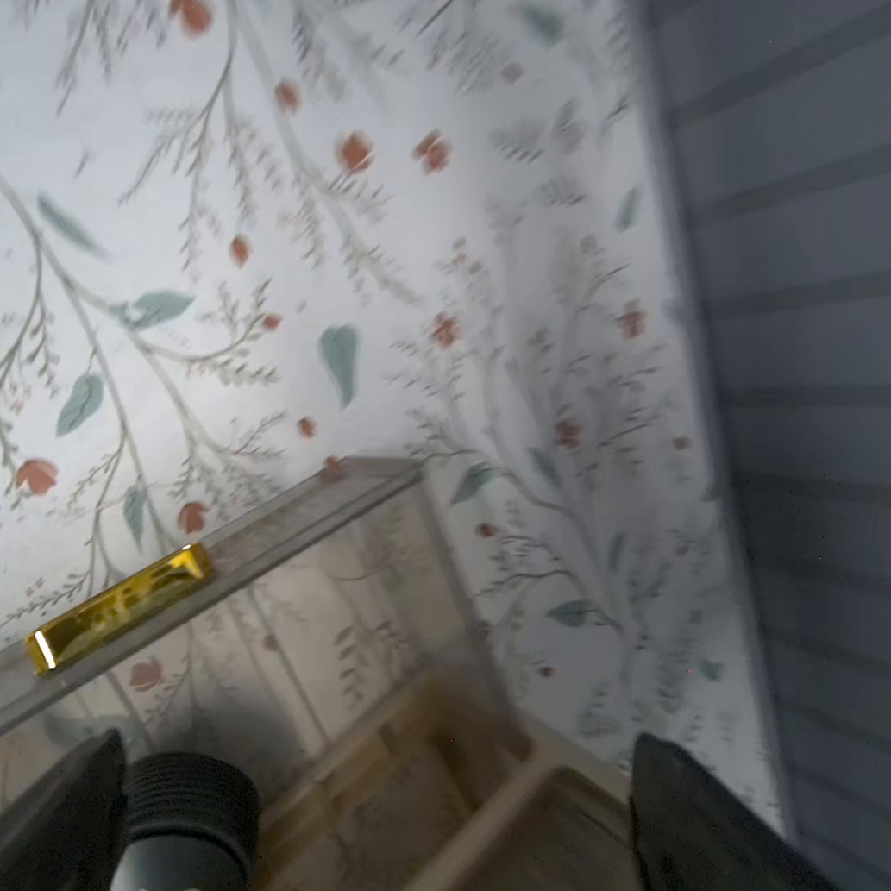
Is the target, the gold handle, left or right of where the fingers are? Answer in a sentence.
The lateral correction needed for the gold handle is to the left.
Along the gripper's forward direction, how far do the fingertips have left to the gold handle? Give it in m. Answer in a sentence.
The approach-axis offset between the TCP and the gold handle is 0.06 m.
